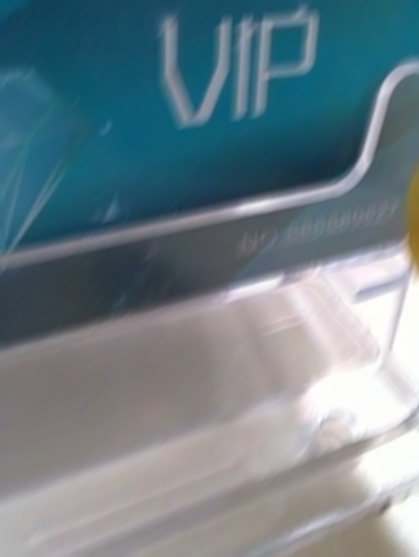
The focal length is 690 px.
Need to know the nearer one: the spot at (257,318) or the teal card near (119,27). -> The teal card near (119,27)
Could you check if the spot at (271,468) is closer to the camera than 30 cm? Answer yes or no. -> Yes
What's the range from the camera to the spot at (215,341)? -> 11.8 cm
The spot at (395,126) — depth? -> 9.3 cm
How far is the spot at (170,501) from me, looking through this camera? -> 9.6 cm
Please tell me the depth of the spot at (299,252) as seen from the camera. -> 9.7 cm
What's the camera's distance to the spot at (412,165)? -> 9.8 cm
